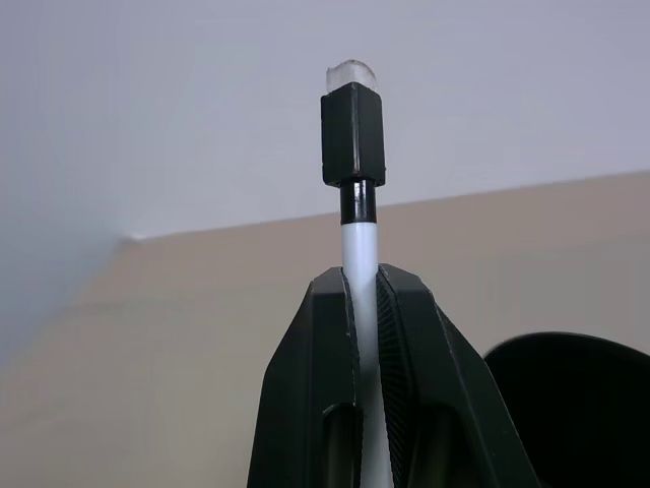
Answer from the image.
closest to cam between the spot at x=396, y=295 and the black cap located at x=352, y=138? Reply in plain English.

Between the spot at x=396, y=295 and the black cap located at x=352, y=138, the one that comes first in depth is the spot at x=396, y=295.

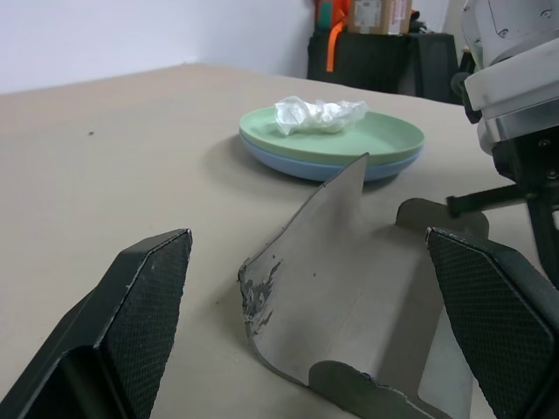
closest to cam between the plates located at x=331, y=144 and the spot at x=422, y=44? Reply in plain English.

Between the plates located at x=331, y=144 and the spot at x=422, y=44, the one that comes first in depth is the plates located at x=331, y=144.

